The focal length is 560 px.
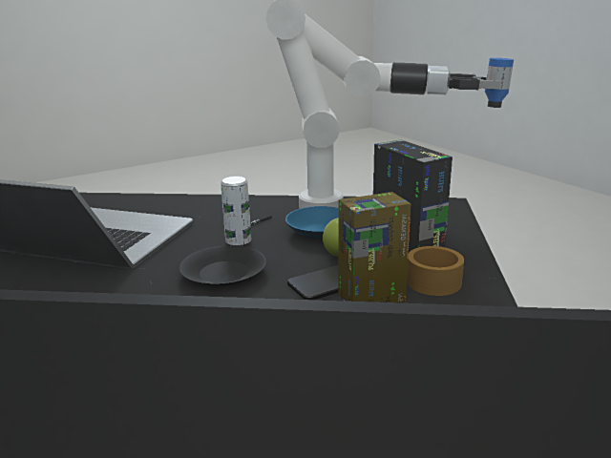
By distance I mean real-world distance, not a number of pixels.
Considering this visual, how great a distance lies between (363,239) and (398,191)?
0.220 m

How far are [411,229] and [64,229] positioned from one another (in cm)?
61.8

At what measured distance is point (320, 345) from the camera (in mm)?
561

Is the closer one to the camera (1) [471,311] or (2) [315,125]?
(1) [471,311]

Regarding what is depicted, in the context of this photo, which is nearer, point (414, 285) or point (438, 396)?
point (438, 396)

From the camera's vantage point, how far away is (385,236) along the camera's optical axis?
2.827 ft

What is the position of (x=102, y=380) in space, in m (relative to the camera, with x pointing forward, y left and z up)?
(0.607, 0.219, -0.164)

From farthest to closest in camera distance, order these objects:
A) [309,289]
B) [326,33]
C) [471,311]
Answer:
[326,33], [309,289], [471,311]

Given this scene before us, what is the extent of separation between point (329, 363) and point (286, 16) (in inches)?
31.25

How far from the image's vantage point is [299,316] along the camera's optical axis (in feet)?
1.805

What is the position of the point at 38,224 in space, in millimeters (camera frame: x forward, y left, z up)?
(997, 474, 8)

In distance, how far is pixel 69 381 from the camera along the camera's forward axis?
0.612 meters

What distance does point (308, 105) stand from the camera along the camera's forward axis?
3.968ft

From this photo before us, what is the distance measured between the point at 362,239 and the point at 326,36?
54.6 cm

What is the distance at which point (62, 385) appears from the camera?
615mm

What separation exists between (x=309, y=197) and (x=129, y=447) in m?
0.759

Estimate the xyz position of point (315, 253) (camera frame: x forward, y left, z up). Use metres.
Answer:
(1.100, -0.020, -0.048)

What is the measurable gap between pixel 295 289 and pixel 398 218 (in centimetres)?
22.1

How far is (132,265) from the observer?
1.045 m

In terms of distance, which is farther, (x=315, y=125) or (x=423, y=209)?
(x=315, y=125)

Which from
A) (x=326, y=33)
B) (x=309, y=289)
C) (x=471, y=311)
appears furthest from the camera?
(x=326, y=33)

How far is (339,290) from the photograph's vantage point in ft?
3.078

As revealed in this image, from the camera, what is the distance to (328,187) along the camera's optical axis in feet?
4.222
